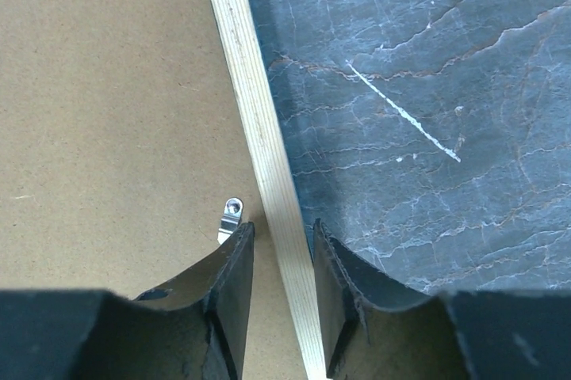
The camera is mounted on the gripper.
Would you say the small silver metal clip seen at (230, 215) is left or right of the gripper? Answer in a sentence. Compared with the jaws, the small silver metal clip seen at (230, 215) is off to the left.
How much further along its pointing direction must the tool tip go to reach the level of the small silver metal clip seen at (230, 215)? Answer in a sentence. The axial distance from the jaws to the small silver metal clip seen at (230, 215) is 0.010 meters.
